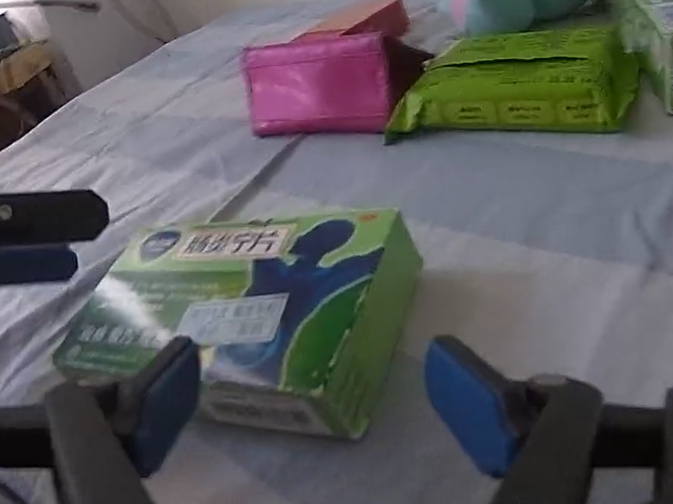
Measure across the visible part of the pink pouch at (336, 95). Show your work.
True span ≈ 5.0 cm
Edges: (335, 36), (337, 131)
Apparent span = √((337 − 335)² + (131 − 36)²) = 95 px
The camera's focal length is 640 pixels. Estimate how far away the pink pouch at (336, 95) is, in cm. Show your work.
Depth = focal length × true span / apparent span = 640 × 5.0 / 95 = 33.7 cm
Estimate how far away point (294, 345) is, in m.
0.178
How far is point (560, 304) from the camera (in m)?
0.192
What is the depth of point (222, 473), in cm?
18.3
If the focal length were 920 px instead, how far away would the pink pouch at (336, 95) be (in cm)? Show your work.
Depth = focal length × true span / apparent span = 920 × 5.0 / 95 = 48.4 cm
